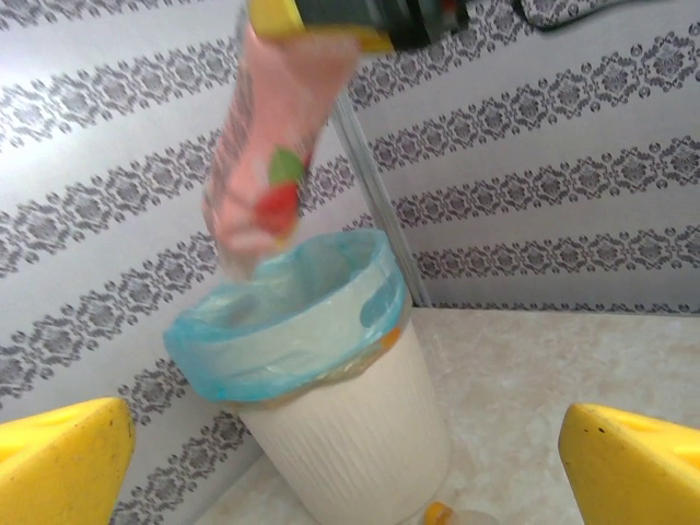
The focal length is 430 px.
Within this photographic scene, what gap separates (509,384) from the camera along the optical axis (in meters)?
0.632

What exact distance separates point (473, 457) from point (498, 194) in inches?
18.01

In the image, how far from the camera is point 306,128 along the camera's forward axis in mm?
256

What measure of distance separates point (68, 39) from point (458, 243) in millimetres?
735

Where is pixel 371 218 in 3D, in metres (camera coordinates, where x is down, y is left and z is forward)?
(-0.107, -0.064, 0.960)

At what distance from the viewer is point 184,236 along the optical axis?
67.2 cm

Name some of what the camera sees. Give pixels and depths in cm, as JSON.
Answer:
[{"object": "bin", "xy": [350, 421], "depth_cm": 44.2}]

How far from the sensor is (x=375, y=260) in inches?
17.27

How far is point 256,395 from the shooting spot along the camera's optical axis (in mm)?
414

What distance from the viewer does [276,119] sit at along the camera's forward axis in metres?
0.245

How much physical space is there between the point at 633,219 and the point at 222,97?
0.691 m

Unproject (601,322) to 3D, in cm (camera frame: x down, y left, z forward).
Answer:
(8.8, -40.6, 67.0)

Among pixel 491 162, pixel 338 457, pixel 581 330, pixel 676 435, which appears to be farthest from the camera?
pixel 491 162

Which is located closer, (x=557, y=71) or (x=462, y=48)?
(x=557, y=71)

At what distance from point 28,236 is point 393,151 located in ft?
2.081

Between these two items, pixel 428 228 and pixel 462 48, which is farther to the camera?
pixel 428 228

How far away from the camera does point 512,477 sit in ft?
1.621

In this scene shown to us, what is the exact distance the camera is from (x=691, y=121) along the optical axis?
0.553m
